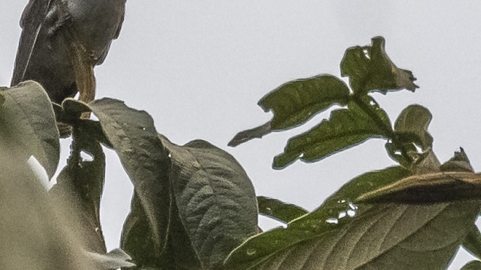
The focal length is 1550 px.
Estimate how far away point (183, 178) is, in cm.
51.7
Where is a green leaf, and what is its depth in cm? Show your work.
Pixel: (139, 159)
Opposite edges: (113, 99), (162, 247)
Apparent size = √((162 − 113)² + (247 − 99)²) = 156 px
True size ≈ 5.2 cm
Depth = focal length × true size / apparent size = 1550 × 5.2 / 156 = 51.7 cm
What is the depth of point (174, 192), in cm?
51.7
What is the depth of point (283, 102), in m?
0.568
